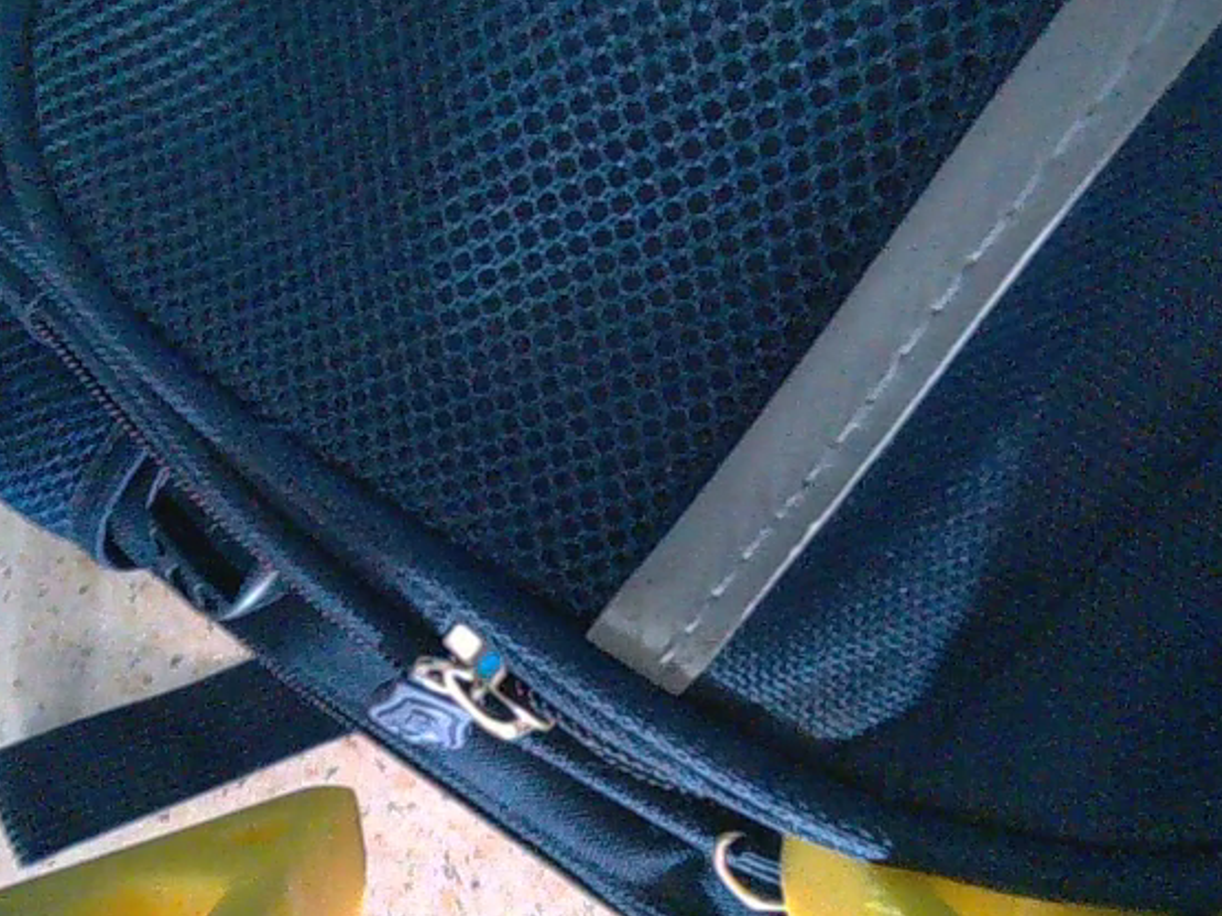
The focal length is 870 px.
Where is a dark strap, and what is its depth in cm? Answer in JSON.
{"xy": [80, 780], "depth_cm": 18.9}
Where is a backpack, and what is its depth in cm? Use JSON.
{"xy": [685, 408], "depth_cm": 8.3}
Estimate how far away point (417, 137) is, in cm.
9.0
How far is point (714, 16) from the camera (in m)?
0.080
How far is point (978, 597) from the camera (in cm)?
8.0
